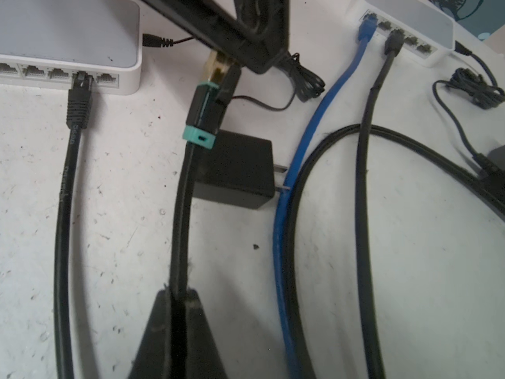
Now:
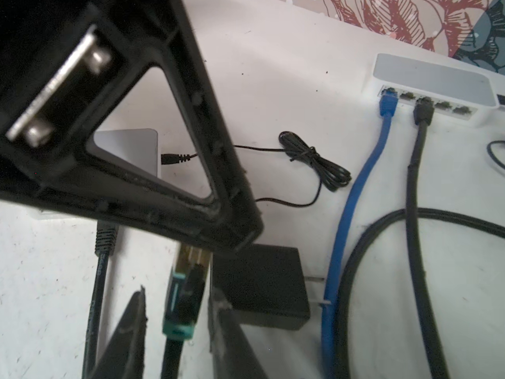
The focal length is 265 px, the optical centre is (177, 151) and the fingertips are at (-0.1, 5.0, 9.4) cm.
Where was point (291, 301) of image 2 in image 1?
[260, 180]
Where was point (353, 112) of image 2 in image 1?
[334, 31]
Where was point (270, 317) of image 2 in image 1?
[238, 193]
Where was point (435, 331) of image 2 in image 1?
[365, 215]
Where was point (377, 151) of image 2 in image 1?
[347, 73]
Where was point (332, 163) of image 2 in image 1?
[311, 72]
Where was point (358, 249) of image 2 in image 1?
[317, 151]
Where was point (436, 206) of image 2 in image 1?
[383, 126]
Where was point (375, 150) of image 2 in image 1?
[346, 72]
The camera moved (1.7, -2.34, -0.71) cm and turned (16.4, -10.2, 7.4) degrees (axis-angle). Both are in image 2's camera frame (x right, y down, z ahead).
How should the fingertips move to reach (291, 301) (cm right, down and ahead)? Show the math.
Same point in image 1: (260, 180)
Lens distortion: small, but non-square pixels can throw off triangulation
Depth ≈ 13.3 cm
Right of the camera ≈ 5.8 cm
Down from the camera ≈ 7.0 cm
Offset = (right, down, depth) - fingertips = (5.8, 7.0, 13.3) - (-0.1, 5.0, 9.4) = (5.9, 2.0, 3.9) cm
If I closed now, would that point be between the fingertips? no
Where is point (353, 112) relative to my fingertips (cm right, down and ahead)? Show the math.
Same point in image 1: (334, 31)
Lens distortion: small, but non-square pixels can throw off triangulation
Depth ≈ 27.1 cm
Right of the camera ≈ 18.0 cm
Down from the camera ≈ -3.8 cm
Offset = (right, down, depth) - fingertips = (18.0, -3.8, 27.1) - (-0.1, 5.0, 9.4) = (18.1, -8.8, 17.7) cm
If I closed now, would that point be between the fingertips? no
